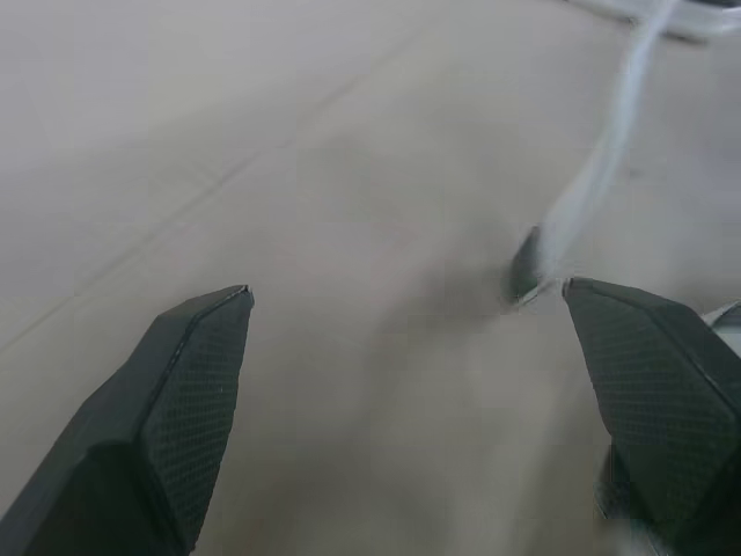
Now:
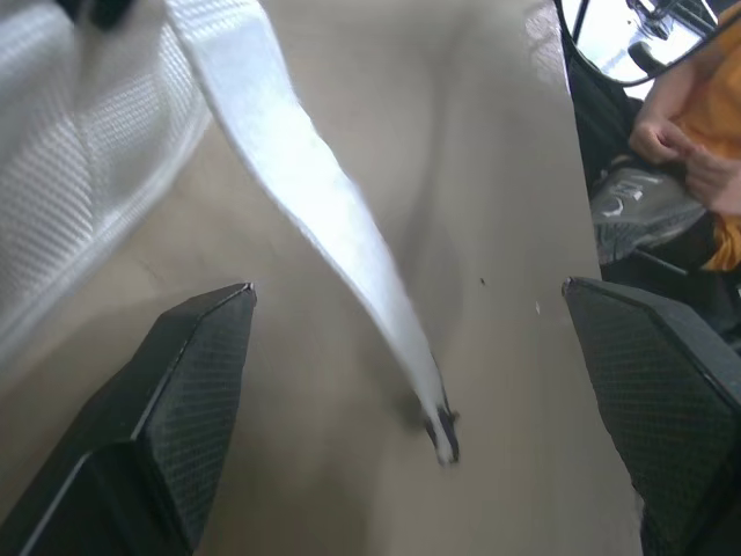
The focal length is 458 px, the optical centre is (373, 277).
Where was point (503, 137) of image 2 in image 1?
out of view
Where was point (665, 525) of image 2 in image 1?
on the gripper
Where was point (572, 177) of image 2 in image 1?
out of view
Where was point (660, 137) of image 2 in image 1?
out of view
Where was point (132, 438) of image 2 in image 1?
on the gripper
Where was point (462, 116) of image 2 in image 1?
out of view
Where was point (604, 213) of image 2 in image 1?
out of view
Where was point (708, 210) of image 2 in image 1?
out of view
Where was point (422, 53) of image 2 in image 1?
out of view
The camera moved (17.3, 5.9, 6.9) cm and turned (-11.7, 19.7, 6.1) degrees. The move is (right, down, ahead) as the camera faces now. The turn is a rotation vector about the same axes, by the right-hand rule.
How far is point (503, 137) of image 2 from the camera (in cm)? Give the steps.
Match in image 1: out of view, so can't triangulate
Depth by eye ~ 18.7 cm
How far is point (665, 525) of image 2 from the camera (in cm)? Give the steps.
Match in image 1: it moves with the camera, so can't triangulate
Depth by eye ~ 6.6 cm
